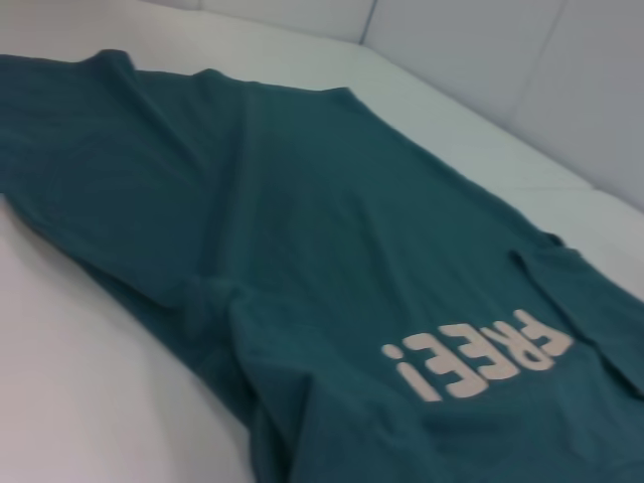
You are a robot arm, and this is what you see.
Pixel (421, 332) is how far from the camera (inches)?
Around 16.3 inches.
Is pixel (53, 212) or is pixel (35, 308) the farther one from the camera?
Pixel (53, 212).
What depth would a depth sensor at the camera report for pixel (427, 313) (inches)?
Around 17.2 inches.
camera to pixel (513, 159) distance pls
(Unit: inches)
Around 35.4 inches.
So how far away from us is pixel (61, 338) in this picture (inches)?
Around 12.0 inches.
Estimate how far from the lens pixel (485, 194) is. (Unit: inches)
Around 27.4 inches.
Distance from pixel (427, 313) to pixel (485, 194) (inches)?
Around 11.9 inches.
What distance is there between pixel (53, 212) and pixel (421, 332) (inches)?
Around 9.9 inches.
